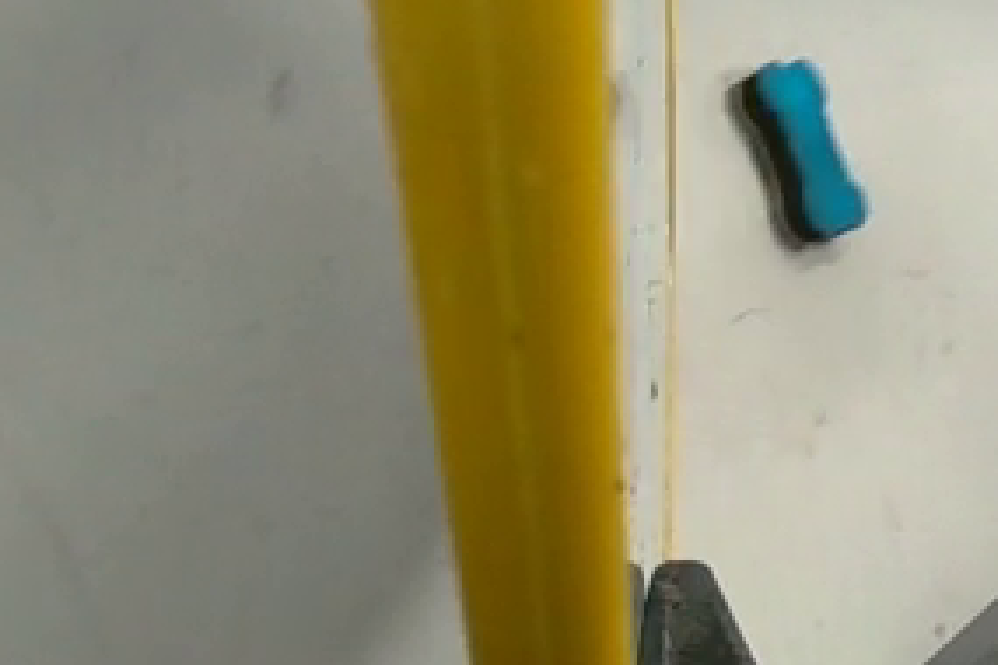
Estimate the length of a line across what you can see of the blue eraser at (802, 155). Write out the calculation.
Actual size ≈ 7.1 cm
Edge pixels: (769, 64), (832, 235)
Size in the image = sqrt((832 - 769)^2 + (235 - 64)^2) = 182 px
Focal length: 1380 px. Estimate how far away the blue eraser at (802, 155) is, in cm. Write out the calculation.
Depth = focal length * actual size / size in the image = 1380 * 7.1 / 182 = 53.8 cm
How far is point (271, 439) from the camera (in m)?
0.38
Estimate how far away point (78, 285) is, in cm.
34.9
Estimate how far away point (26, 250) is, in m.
0.34
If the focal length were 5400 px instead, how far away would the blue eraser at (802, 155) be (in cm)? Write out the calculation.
Depth = focal length * actual size / size in the image = 5400 * 7.1 / 182 = 210.7 cm
